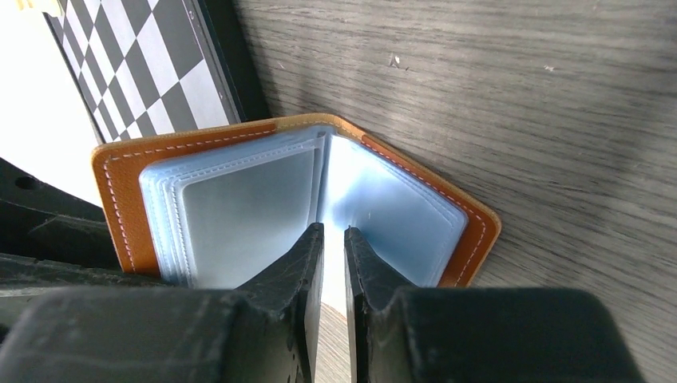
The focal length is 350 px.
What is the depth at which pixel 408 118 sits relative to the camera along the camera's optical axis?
0.380ft

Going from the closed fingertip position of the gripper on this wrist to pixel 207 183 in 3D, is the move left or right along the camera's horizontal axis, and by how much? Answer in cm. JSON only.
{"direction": "left", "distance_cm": 3.9}

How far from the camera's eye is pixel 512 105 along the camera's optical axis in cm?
9.1

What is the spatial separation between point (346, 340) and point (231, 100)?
0.14 meters

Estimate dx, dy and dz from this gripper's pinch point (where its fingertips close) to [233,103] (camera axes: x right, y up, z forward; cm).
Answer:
(-4.4, 5.6, 0.2)

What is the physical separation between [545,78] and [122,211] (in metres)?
0.12

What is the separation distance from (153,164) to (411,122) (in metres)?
0.08

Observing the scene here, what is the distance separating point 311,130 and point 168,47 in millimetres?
100

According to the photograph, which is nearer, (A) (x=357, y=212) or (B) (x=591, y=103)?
(B) (x=591, y=103)

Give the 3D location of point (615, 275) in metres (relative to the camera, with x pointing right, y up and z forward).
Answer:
(0.072, -0.022, 0.089)

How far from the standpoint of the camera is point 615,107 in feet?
0.25

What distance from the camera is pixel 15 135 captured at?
0.49m

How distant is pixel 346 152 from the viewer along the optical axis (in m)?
0.14

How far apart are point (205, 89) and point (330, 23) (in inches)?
2.92

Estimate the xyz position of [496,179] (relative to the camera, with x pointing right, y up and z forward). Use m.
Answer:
(0.046, 0.004, 0.102)

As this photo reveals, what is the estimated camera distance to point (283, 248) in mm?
153

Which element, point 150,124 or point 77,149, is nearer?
point 150,124

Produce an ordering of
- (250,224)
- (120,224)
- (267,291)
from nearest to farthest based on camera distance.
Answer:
(267,291) → (120,224) → (250,224)

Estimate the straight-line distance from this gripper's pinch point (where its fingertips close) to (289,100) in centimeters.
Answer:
6.2

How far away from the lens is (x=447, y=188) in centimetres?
11.3

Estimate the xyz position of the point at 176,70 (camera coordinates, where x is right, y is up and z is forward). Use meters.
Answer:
(-0.085, 0.064, 0.179)

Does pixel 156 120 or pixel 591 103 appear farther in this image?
pixel 156 120

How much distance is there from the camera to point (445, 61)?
10.0 cm

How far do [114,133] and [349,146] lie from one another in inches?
11.51

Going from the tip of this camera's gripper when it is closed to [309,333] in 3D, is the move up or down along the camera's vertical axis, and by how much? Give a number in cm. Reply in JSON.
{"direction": "down", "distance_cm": 1.9}

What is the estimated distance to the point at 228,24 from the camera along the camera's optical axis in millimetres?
154

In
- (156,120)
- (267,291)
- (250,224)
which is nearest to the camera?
(267,291)
